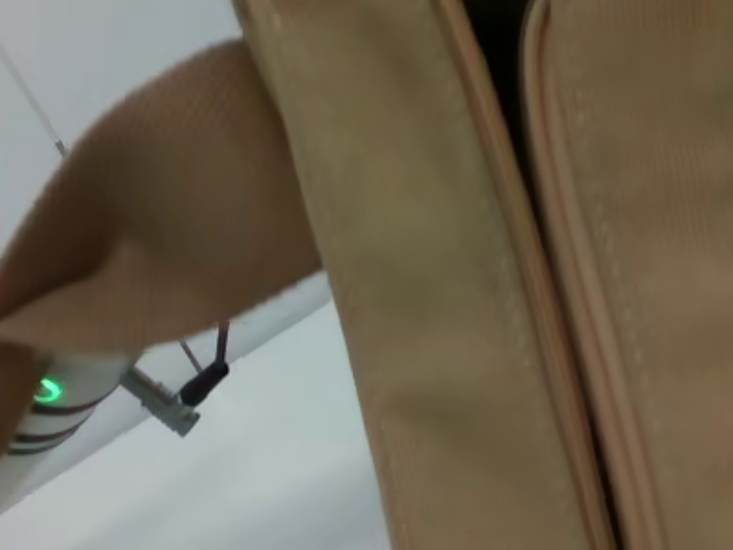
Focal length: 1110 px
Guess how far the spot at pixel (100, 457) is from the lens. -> 38.6 inches
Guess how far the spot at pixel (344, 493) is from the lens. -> 28.2 inches
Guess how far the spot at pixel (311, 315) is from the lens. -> 40.6 inches
